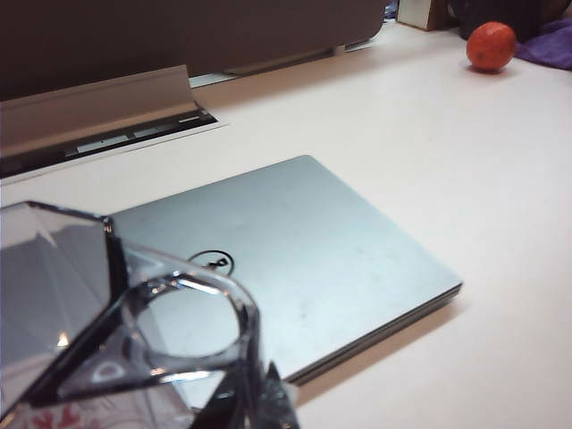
* **lateral gap to the laptop near (336, 279):** Right: 40 millimeters
